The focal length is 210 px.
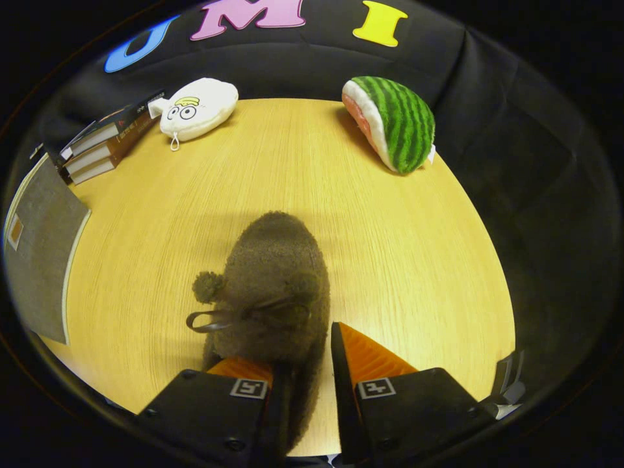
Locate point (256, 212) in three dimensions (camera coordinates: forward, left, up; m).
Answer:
(0.244, 0.065, 0.029)

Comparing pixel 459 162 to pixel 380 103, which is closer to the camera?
pixel 380 103

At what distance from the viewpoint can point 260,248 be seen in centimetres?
14.2

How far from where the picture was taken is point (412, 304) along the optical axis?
19.3 cm

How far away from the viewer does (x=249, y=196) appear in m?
0.26

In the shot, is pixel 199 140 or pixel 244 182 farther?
pixel 199 140

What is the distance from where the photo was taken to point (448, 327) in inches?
6.90

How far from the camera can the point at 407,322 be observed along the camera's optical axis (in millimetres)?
182

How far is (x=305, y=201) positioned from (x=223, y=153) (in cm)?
18.2

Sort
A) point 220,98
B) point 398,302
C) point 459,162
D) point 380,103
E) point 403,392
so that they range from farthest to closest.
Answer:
point 459,162
point 220,98
point 380,103
point 398,302
point 403,392

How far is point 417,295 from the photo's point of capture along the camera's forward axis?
199 mm

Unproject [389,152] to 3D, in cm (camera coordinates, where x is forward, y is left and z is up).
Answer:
(28.0, -11.3, 14.0)

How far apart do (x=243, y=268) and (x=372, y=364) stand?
0.10 meters

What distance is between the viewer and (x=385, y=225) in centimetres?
25.1

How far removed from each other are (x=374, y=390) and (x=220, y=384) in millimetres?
62

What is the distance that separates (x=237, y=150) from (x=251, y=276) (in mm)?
282

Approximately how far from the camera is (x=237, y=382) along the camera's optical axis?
0.208 feet

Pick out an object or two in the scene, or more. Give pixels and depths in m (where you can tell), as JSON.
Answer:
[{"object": "grey storage box", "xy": [41, 253]}, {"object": "brown fuzzy shoe", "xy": [278, 279]}, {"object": "wooden table", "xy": [415, 260], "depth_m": 0.225}, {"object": "watermelon-slice plush", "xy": [396, 120], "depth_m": 0.250}]
